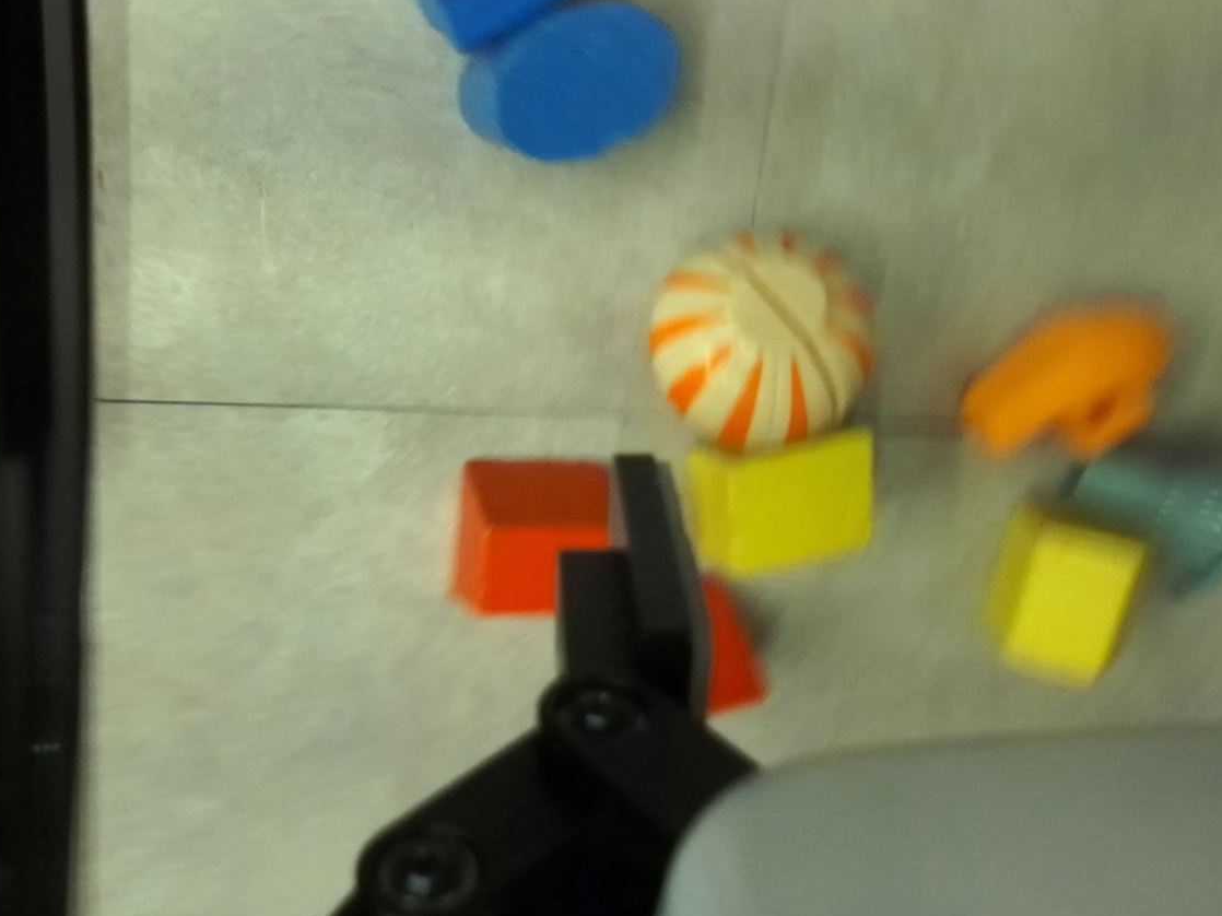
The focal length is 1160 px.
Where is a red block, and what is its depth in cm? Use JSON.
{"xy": [535, 502], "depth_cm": 30.6}
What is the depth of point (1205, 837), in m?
0.073
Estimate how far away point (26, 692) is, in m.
0.312
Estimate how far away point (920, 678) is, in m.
0.380
